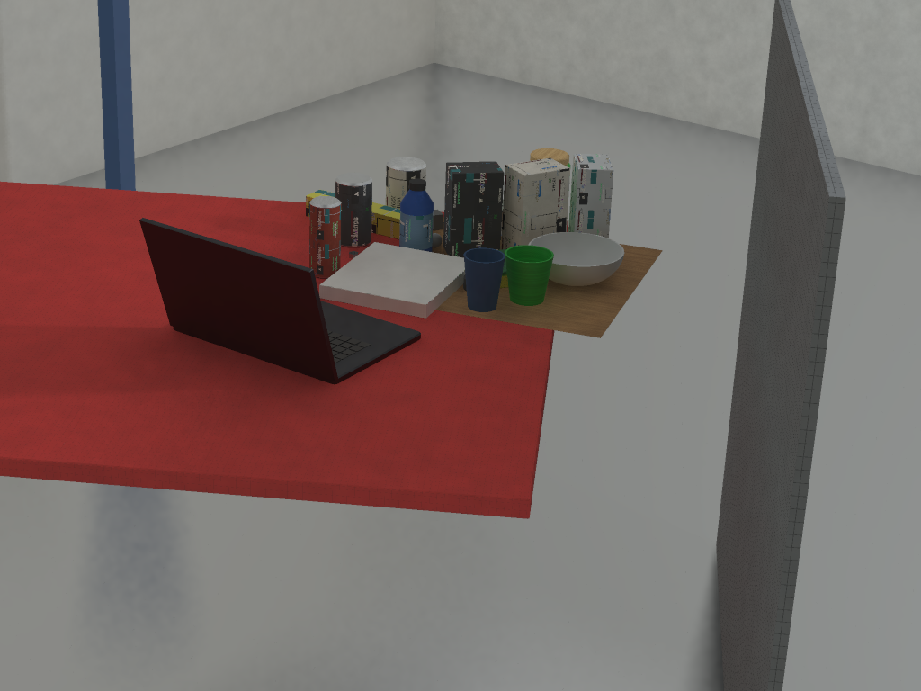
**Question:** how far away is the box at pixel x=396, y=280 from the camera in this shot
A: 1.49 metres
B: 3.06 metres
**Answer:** B: 3.06 metres

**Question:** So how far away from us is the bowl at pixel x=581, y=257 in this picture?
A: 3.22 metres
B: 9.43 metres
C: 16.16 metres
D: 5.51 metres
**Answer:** A: 3.22 metres

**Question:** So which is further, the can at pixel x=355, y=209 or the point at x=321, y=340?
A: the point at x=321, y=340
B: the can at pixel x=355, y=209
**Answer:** B: the can at pixel x=355, y=209

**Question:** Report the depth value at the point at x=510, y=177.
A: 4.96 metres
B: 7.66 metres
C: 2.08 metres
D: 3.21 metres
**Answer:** D: 3.21 metres

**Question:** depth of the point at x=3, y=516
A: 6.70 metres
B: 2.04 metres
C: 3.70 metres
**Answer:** C: 3.70 metres

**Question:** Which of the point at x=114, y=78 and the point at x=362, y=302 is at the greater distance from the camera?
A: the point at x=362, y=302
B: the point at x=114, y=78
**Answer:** B: the point at x=114, y=78

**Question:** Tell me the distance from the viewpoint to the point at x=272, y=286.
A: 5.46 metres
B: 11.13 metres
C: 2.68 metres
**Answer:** C: 2.68 metres

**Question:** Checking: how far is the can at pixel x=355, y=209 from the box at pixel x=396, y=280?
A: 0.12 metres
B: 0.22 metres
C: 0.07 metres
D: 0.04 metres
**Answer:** B: 0.22 metres

